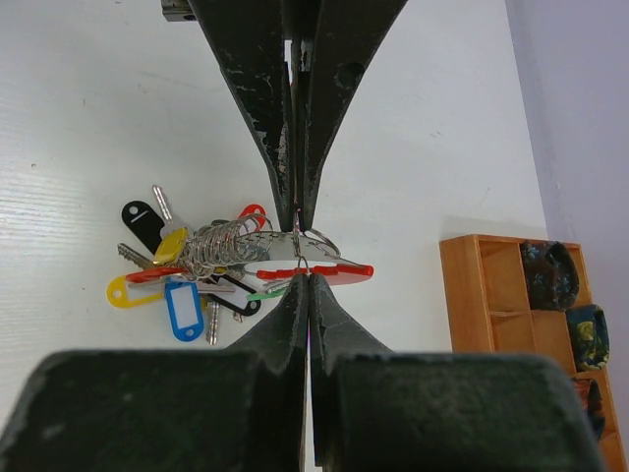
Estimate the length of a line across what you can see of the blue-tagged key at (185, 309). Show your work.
Actual span ≈ 2.1 cm
Edge pixels: (169, 313), (200, 307)
Apparent span = √((200 - 169)² + (313 - 307)²) = 32 px
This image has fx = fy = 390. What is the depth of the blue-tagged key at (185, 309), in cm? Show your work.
Distance from the camera = focal length × actual span / apparent span = 390 × 2.1 / 32 = 25.6 cm
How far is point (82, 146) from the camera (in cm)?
26.5
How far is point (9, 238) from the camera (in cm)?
23.3
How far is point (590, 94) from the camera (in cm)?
57.7
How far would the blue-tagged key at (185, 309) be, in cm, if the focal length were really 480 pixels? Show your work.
Distance from the camera = focal length × actual span / apparent span = 480 × 2.1 / 32 = 31.5 cm
